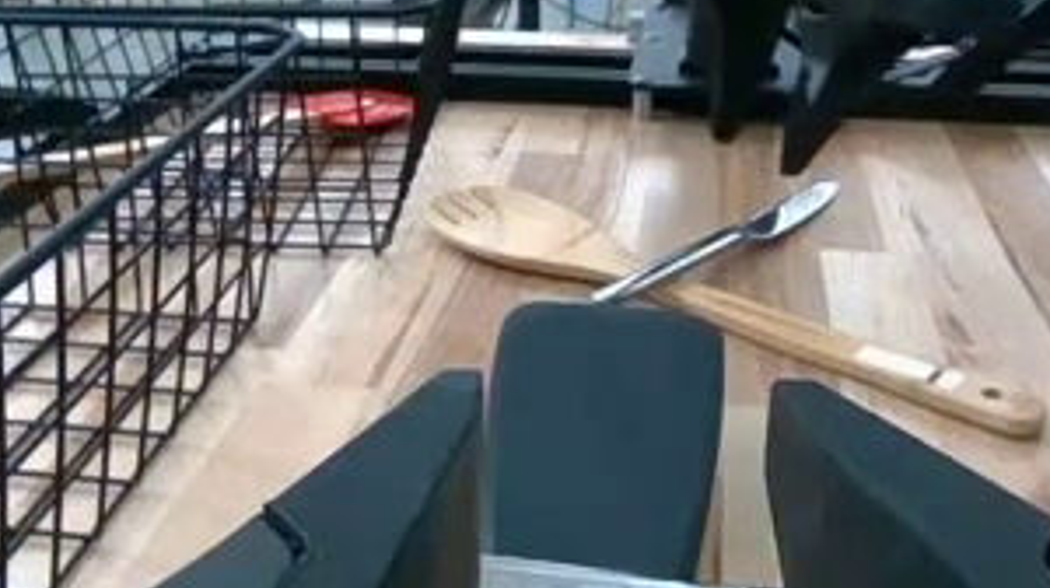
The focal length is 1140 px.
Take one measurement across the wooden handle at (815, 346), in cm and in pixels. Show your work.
Actual size ~ 14.9 cm
Endpoints: (655, 293), (1044, 422)
Size in pixels = sqrt((1044 - 655)**2 + (422 - 293)**2) = 410 px
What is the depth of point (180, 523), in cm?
33.0
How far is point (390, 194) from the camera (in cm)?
54.3
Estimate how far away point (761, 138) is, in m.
0.599
